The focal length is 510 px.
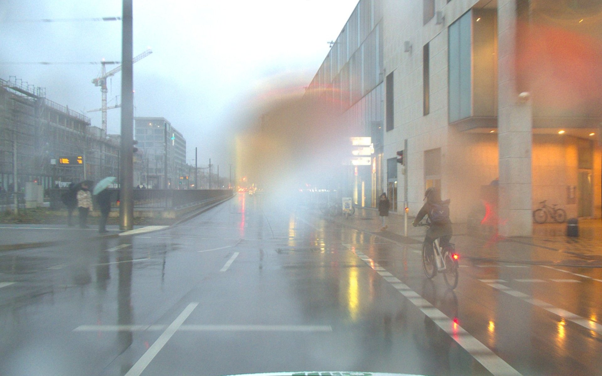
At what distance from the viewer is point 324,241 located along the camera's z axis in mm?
34830

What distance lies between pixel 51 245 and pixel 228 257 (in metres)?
5.15

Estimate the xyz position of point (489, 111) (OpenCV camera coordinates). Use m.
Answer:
(7.77, -2.98, 21.40)

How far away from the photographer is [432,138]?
26349 mm

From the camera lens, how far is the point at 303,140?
30.2 m

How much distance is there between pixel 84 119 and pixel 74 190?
49.8 feet

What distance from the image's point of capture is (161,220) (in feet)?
78.4

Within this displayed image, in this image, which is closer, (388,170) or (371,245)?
(371,245)

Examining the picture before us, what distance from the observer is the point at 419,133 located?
2858 centimetres

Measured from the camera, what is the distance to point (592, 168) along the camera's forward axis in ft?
91.5

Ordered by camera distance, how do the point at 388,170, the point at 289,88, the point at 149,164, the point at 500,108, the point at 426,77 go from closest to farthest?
1. the point at 500,108
2. the point at 426,77
3. the point at 289,88
4. the point at 388,170
5. the point at 149,164

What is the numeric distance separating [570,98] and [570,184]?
17.0 feet

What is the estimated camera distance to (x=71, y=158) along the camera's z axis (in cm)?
3685

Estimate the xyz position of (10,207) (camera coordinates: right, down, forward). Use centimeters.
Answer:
(-741, 54, 1270)

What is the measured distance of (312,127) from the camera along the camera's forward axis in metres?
30.1

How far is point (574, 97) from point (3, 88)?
70.4ft

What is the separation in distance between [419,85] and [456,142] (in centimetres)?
531

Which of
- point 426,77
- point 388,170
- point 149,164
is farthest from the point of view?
point 149,164

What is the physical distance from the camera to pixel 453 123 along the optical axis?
24.1 m

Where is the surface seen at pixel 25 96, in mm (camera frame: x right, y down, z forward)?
(-7050, -2126, 12739)

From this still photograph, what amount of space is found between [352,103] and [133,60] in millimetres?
31419

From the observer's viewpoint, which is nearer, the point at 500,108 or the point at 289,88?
the point at 500,108

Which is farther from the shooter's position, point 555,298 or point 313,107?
point 313,107
